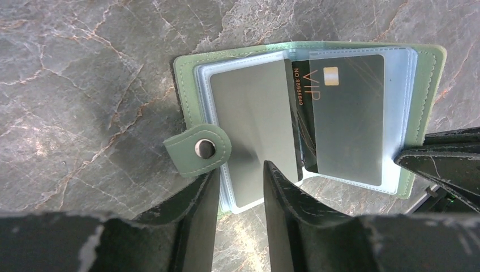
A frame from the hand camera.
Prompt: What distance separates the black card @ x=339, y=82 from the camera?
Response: about 14.1 cm

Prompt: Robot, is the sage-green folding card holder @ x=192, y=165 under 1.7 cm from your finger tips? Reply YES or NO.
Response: NO

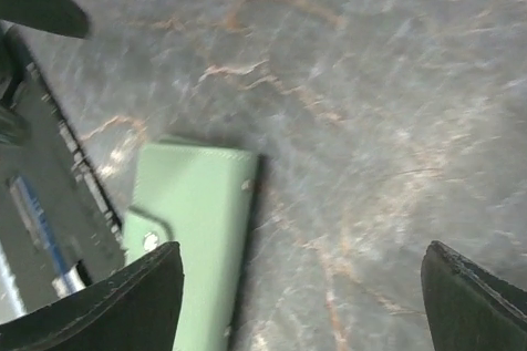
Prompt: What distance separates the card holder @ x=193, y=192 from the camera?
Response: about 24.2 cm

